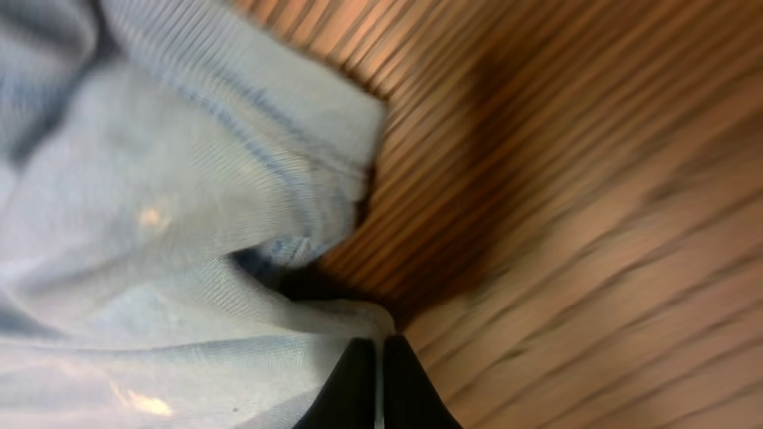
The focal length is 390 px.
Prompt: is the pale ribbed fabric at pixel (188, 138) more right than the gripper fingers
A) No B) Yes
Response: A

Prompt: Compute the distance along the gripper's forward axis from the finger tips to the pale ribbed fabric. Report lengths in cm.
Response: 1.8 centimeters

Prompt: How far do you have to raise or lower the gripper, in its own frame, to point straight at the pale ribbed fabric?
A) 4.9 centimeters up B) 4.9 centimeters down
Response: A

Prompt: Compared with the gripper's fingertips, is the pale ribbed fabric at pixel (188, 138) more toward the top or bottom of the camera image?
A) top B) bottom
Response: A

